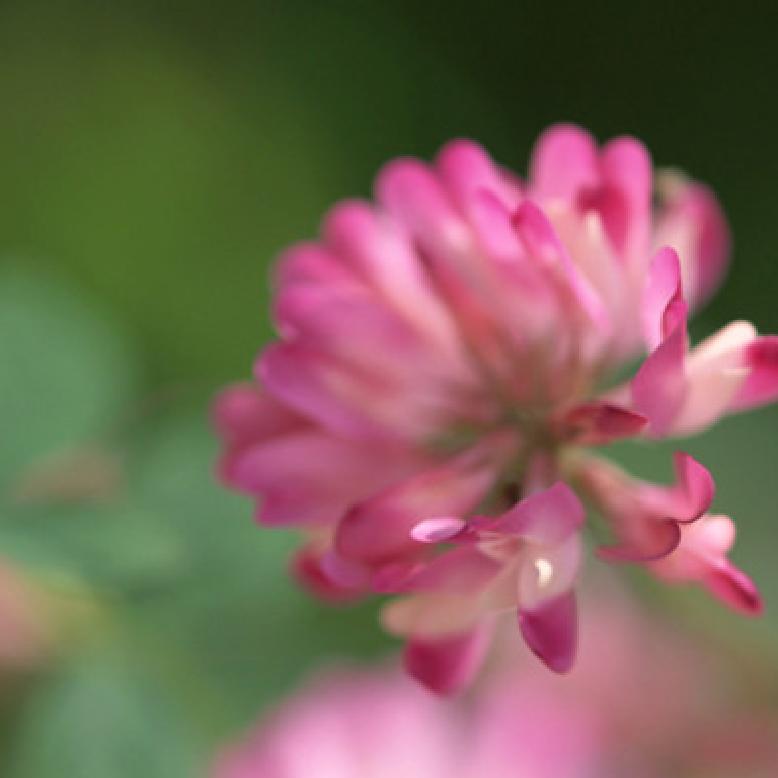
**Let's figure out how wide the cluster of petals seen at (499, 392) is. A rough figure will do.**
That'd be about 0.02 m.

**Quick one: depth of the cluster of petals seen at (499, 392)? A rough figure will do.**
I'd say 0.11 m.

